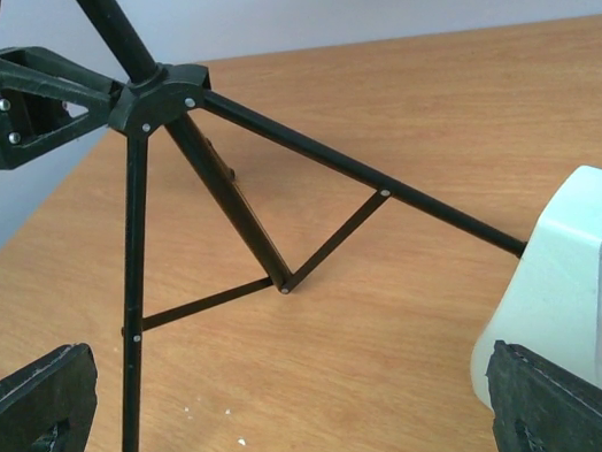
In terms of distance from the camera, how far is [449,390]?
1.133 feet

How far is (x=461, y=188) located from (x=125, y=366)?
35.1 cm

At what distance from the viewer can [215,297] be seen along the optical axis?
0.431 metres

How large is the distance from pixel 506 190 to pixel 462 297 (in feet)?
0.413

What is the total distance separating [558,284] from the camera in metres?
0.196

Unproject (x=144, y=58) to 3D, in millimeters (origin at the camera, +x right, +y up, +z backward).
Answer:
(-93, 100, -261)

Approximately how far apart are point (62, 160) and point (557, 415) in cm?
93.3

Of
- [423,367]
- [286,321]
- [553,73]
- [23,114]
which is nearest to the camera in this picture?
[23,114]

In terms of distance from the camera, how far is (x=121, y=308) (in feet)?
1.716

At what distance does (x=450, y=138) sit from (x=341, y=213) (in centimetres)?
15.3

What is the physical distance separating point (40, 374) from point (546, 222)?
0.183m

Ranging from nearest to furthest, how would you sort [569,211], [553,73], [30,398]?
[30,398], [569,211], [553,73]

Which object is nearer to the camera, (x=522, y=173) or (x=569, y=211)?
(x=569, y=211)

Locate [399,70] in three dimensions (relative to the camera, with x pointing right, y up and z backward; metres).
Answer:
(0.139, 0.220, -0.636)

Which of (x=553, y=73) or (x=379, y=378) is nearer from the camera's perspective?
(x=379, y=378)

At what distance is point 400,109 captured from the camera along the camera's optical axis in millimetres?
578

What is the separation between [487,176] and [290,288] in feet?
0.752

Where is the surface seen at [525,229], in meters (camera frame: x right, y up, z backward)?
(0.201, -0.003, -0.409)

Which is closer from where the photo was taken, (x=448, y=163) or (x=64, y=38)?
(x=448, y=163)

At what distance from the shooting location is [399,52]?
2.181 feet

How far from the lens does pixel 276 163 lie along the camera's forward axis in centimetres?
59.8

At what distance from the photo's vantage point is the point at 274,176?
1.908 ft

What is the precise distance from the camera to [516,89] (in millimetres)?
528
